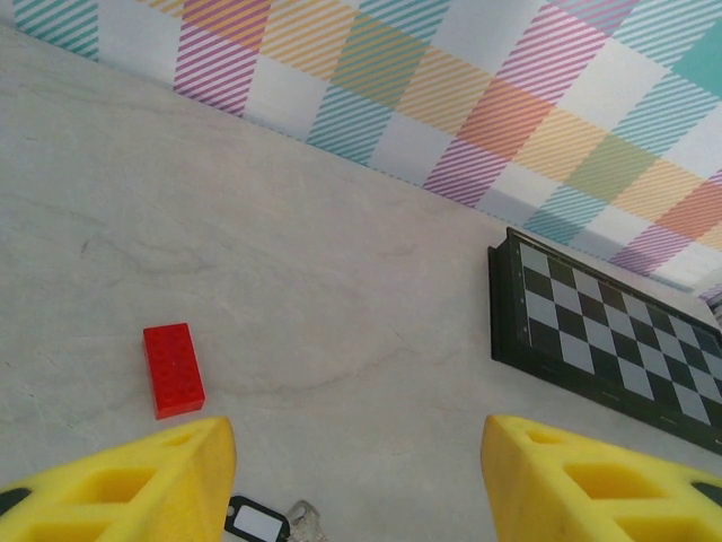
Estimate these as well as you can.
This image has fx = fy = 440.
<question>Scanning the photo bottom row first and moving up, which gets encountered later, the red block at pixel (173, 368) or the black key at pixel (257, 521)?
(A) the black key (B) the red block</question>
<answer>(B) the red block</answer>
<question>To drag the red block at pixel (173, 368) toward the middle of the image, which side of it do you hold, right or left?
(A) left (B) right</question>
<answer>(B) right</answer>
<question>Relative to the red block at pixel (173, 368), is the camera's pointing error a leftward one?
(A) no (B) yes</question>
<answer>(A) no</answer>
